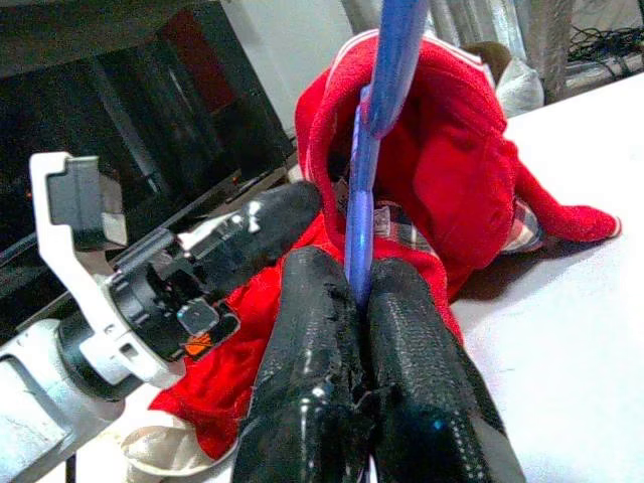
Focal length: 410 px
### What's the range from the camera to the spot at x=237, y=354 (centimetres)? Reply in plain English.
The camera is separated from the spot at x=237, y=354 by 32.6 cm.

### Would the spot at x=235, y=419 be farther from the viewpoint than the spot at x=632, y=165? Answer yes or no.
No

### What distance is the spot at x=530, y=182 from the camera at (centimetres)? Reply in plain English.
The z-distance from the camera to the spot at x=530, y=182 is 26.6 cm.

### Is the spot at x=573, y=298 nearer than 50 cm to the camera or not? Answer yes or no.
Yes

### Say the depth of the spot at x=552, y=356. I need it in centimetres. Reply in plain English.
The estimated depth of the spot at x=552, y=356 from the camera is 22.2 cm.

